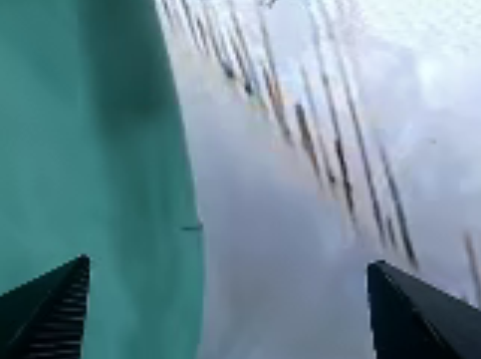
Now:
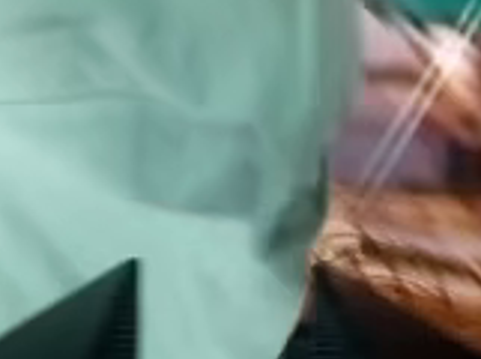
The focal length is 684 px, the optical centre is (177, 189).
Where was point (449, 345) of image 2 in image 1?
on the gripper
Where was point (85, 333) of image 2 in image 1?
on the gripper
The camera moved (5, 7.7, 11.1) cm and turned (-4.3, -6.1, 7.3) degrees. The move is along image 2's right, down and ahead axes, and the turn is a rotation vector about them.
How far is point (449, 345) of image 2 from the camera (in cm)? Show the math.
In image 1: it moves with the camera, so can't triangulate
Estimated depth ~ 12.5 cm
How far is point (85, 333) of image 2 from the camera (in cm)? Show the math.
In image 1: it moves with the camera, so can't triangulate
Estimated depth ~ 13.0 cm
